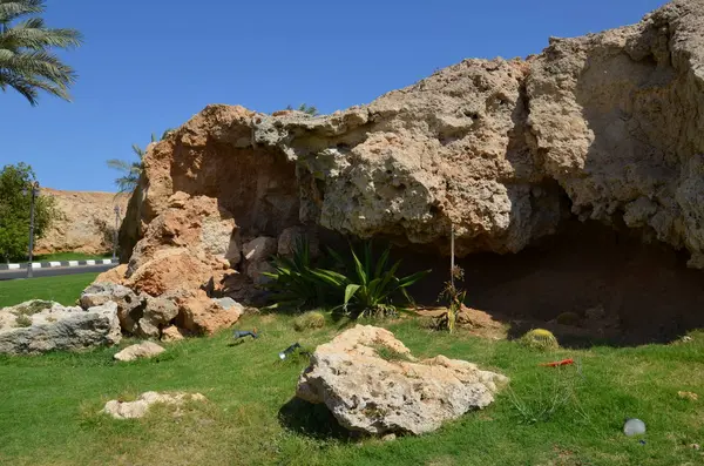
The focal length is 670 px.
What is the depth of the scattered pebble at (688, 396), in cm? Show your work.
Edges: (677, 393), (698, 397)
Actual size: about 19.9 cm
Apparent size = sqrt((698 - 677)^2 + (397 - 393)^2) = 21 px
Distance from the camera = focal length * actual size / apparent size = 670 * 19.9 / 21 = 634.9 cm
